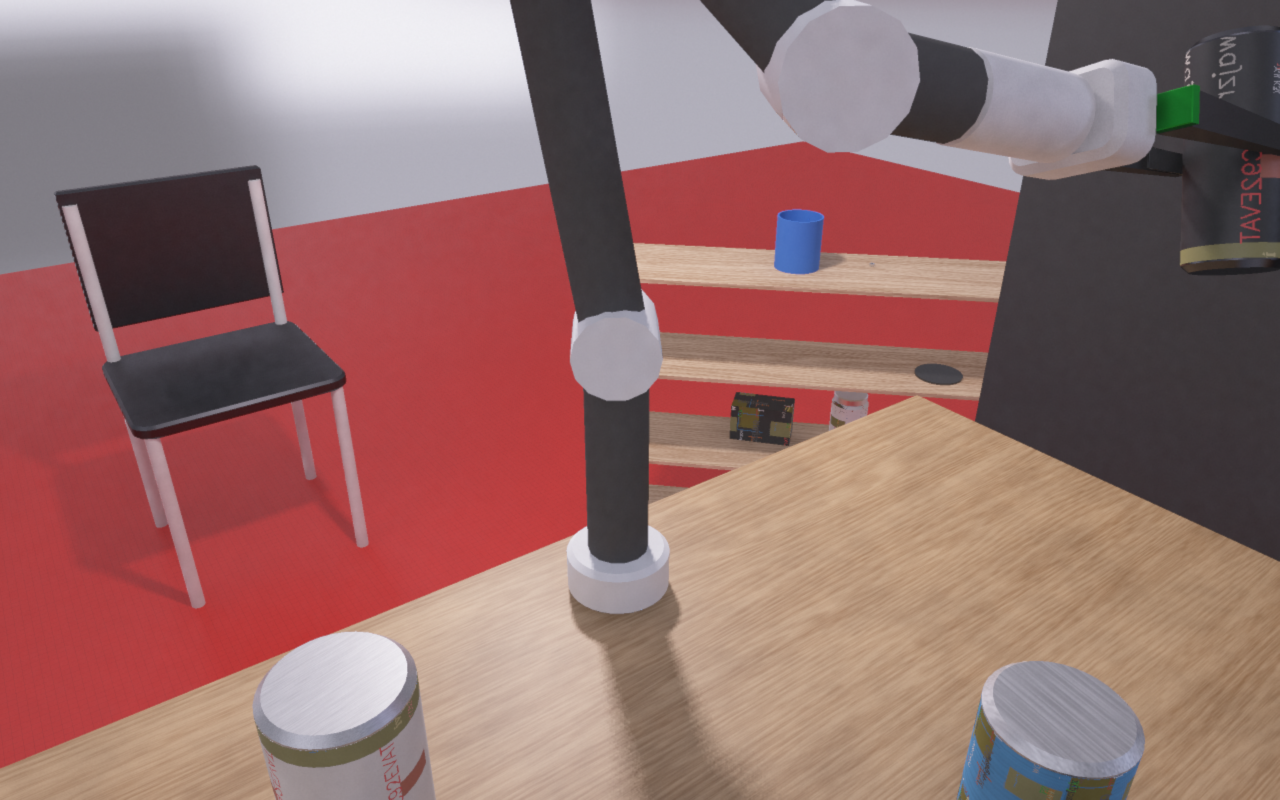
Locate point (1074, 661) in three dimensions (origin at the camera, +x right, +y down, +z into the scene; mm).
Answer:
(283, 170, 591)

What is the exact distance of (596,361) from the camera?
544mm

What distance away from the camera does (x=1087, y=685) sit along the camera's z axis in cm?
40.7

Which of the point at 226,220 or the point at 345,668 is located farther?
the point at 226,220

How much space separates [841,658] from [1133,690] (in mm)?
180

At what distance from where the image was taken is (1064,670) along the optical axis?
41.5 centimetres

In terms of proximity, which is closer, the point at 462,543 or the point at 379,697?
the point at 379,697

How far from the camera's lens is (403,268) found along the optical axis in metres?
4.041

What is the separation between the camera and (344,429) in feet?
6.786

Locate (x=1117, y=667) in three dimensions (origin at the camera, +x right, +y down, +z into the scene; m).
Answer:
(0.309, 0.173, 0.587)

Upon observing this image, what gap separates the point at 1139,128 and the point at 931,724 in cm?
34.8

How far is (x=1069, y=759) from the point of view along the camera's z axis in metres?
0.371

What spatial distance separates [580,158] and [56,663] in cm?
192.0

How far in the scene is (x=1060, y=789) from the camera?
374 millimetres

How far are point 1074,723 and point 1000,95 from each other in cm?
27.4

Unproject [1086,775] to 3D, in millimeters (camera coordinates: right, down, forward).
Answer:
(181, 152, 368)

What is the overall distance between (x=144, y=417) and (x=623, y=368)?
5.369 ft

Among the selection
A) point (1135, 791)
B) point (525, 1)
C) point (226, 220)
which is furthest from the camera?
point (226, 220)

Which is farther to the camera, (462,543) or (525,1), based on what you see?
(462,543)

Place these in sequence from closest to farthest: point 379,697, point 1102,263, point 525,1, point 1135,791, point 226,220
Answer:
point 379,697, point 525,1, point 1135,791, point 1102,263, point 226,220

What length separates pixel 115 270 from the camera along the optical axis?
2022mm

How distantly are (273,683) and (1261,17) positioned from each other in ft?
2.765

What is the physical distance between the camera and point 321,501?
7.859 feet
